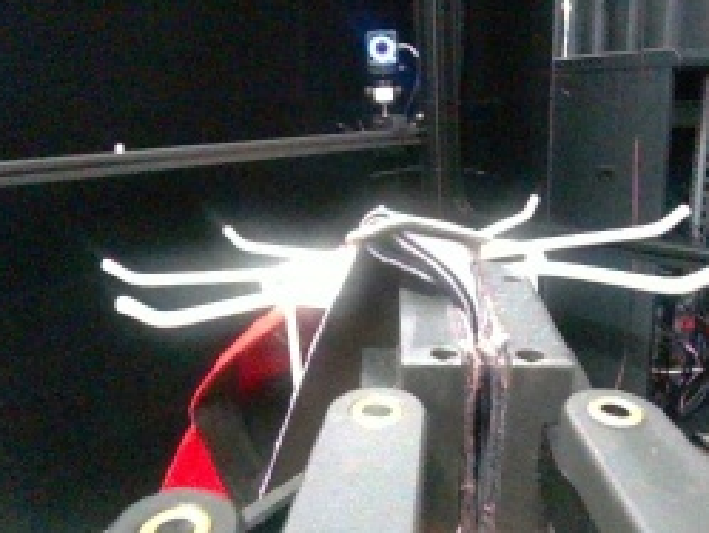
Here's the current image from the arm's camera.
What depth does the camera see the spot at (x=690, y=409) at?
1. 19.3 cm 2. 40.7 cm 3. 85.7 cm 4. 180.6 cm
4. 180.6 cm
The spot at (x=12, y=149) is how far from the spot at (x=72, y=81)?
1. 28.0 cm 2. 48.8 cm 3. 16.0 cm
3. 16.0 cm
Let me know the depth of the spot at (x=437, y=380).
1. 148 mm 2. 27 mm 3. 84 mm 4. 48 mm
3. 84 mm
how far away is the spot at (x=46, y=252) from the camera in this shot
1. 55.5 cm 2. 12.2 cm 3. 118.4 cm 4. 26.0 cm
3. 118.4 cm
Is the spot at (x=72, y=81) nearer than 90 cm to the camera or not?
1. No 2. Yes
1. No
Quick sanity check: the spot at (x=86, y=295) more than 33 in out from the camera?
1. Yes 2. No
1. Yes
